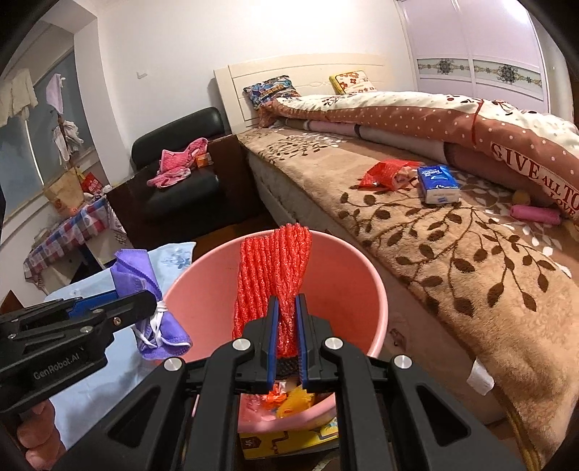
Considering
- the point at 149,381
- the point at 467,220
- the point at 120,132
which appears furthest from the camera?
the point at 120,132

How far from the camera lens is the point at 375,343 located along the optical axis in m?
0.131

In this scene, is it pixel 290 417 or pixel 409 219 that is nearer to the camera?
pixel 290 417

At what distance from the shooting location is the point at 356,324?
24.4cm

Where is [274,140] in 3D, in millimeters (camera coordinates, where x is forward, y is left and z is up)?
(916, 60, 471)

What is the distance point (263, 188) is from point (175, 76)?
4.613 feet

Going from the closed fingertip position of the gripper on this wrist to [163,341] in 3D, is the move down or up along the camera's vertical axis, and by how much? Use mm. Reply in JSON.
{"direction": "down", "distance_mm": 30}

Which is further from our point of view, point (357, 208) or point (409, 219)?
point (357, 208)

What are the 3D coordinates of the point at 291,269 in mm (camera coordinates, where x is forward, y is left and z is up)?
(130, -2, -14)

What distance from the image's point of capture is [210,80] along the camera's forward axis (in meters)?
1.411

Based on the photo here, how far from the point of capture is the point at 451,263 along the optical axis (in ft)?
0.635

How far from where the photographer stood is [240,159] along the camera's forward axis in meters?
1.201

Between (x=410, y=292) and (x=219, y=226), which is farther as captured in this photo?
(x=219, y=226)

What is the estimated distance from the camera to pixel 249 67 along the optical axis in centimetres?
135.2

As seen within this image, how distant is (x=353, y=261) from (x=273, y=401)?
0.765 ft

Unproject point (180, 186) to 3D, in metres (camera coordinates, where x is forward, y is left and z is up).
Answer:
(1.201, 0.649, 0.362)

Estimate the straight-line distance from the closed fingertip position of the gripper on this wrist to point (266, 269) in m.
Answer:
0.028

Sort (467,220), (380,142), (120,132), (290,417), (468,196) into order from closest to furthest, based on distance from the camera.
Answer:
(290,417) → (467,220) → (468,196) → (380,142) → (120,132)

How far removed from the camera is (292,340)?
0.107m

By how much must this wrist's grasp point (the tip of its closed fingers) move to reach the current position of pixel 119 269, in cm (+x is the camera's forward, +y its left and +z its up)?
(0.9, 13.4, 1.9)

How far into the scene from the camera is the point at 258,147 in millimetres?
921

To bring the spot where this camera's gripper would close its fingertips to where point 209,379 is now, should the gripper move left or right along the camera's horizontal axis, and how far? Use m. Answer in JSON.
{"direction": "left", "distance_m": 0.025}

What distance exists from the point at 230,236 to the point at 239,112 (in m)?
1.034

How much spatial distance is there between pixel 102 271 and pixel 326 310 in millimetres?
434

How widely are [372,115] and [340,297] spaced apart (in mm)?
476

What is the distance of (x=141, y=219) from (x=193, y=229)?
14.03 inches

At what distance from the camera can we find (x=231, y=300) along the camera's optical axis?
29.0cm
